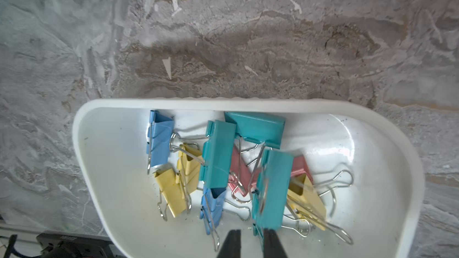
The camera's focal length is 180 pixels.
Query: Which side of the yellow clip at pixel [165, 179], left or right from the camera's view, is nearer to the teal clip at pixel [261, 127] for a hand to reach in?
Result: right
Query: Which way in the image should the yellow clip at pixel [165, 179] be dragged so it ends up nearer the teal clip at pixel [261, 127], left or right?
Result: right
